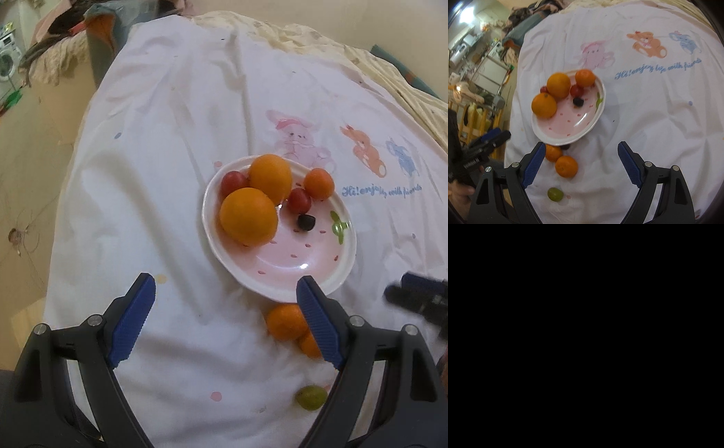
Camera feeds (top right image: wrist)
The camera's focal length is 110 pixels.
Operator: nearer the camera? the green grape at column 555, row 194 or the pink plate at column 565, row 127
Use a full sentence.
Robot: When the green grape at column 555, row 194 and the pink plate at column 565, row 127 are compared by distance to the camera, the closer is the green grape.
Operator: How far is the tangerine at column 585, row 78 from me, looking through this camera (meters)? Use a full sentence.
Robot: The camera is separated from the tangerine at column 585, row 78 by 0.21 meters.
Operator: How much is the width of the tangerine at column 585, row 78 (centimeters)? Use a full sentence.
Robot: Measured across, the tangerine at column 585, row 78 comes to 4 centimeters.
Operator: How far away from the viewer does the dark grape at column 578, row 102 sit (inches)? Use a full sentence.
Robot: In camera coordinates, the dark grape at column 578, row 102 has a depth of 9 inches.
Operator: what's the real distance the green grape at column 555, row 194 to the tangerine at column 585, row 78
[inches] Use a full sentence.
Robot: As the crow flies, the green grape at column 555, row 194 to the tangerine at column 585, row 78 is 10 inches.
